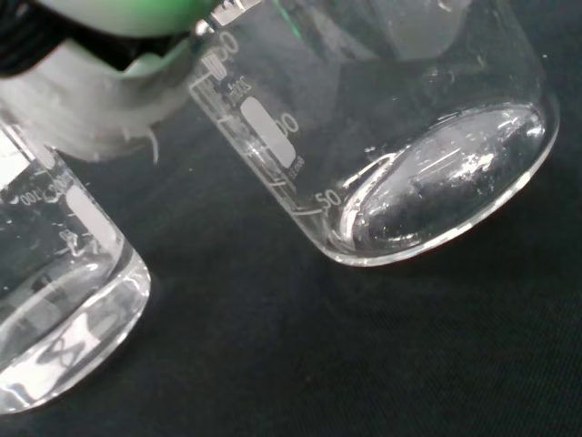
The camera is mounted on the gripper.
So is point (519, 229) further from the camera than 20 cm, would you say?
No.
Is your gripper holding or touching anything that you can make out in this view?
I can't tell from this view whether my gripper is holding or touching anything.
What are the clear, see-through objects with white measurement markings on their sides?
They are glass beakers.
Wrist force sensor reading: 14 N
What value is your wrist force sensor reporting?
My wrist force sensor is reporting 14 N.
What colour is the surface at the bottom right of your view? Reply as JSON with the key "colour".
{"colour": "black"}
